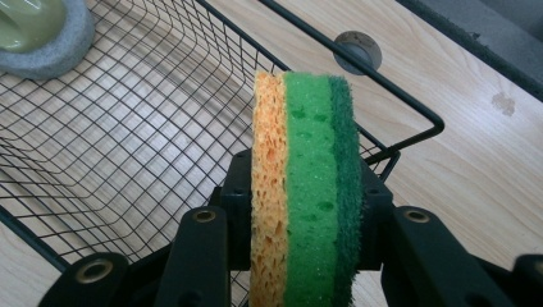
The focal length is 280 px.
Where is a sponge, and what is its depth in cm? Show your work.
Pixel: (306, 170)
Opposite edges: (252, 189), (360, 190)
Size in the image = sqrt((360 - 252)**2 + (190 - 189)**2) = 108 px
Real size ~ 2.7 cm
Distance = focal length * real size / size in the image = 280 * 2.7 / 108 = 7.0 cm
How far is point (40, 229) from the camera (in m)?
0.186
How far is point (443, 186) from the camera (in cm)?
23.8
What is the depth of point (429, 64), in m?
0.272
